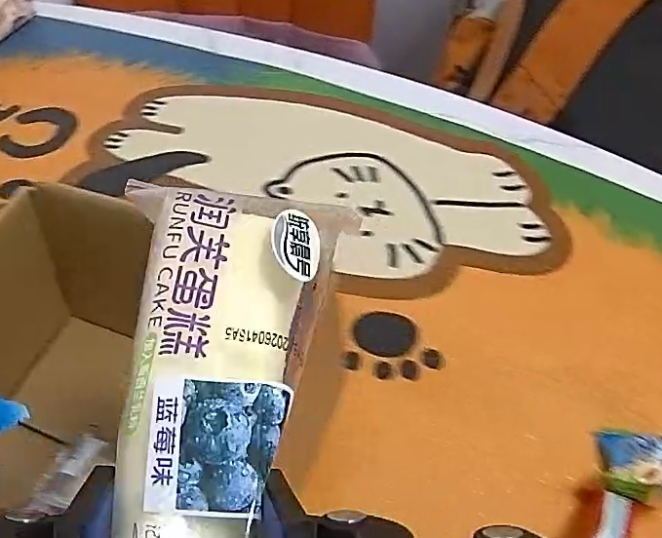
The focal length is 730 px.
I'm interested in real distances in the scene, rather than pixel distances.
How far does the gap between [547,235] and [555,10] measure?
14.53 inches

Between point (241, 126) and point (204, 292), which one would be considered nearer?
point (204, 292)

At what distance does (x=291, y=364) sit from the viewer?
145 millimetres

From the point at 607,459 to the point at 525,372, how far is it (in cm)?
6.9

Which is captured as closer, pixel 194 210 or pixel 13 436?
pixel 194 210

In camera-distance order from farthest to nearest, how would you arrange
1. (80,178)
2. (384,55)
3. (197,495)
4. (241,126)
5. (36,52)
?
(384,55) > (36,52) > (241,126) > (80,178) > (197,495)

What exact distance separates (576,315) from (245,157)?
0.247 m

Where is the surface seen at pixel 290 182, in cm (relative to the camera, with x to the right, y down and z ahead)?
(-2.7, -5.8, 48.6)

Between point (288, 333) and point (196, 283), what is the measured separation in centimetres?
2.1

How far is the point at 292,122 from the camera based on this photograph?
53.2 cm

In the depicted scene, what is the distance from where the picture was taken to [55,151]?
0.508m

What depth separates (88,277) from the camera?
0.356 meters

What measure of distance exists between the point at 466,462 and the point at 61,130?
1.267 feet

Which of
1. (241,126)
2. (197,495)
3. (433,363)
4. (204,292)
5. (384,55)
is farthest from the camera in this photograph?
(384,55)

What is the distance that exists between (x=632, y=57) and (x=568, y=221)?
316 mm

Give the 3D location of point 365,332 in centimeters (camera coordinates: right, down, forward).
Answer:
(1.9, 3.5, 40.0)

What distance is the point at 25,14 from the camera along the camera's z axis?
646mm

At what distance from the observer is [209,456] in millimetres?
127

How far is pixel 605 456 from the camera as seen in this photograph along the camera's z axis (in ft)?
1.126

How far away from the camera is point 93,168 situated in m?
0.494

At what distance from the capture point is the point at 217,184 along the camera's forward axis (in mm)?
483

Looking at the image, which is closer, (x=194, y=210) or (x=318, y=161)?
(x=194, y=210)

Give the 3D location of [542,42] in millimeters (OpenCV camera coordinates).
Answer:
(225, -232, 708)
